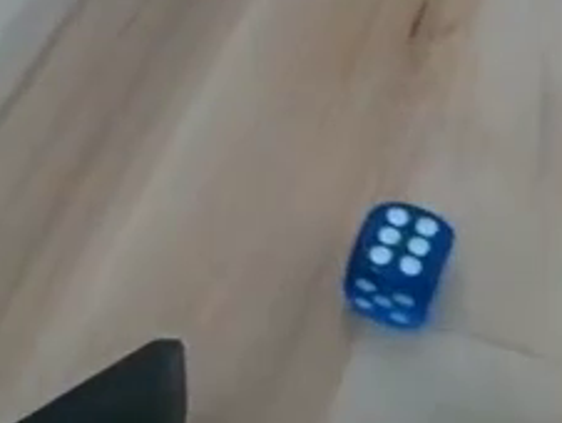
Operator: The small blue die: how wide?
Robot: The span of the small blue die from edge to edge is 0.014 m.
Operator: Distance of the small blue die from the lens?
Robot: The small blue die has a depth from the camera of 0.118 m.
